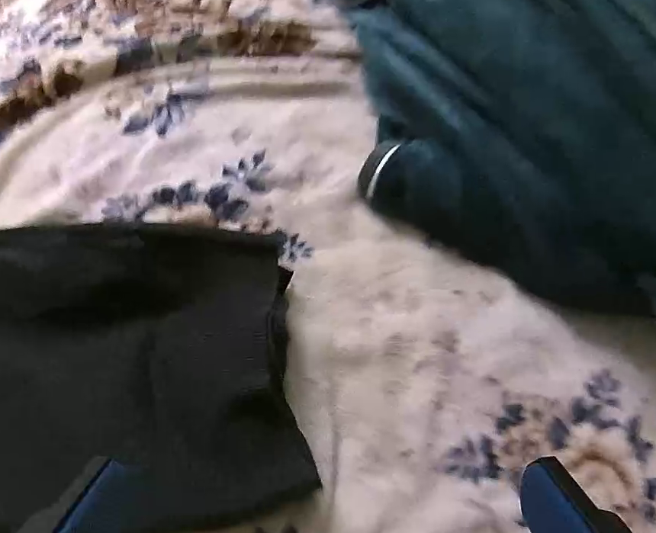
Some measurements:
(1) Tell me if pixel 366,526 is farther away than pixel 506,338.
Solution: No
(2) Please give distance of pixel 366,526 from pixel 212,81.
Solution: 484mm
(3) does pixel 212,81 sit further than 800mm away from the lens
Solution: No
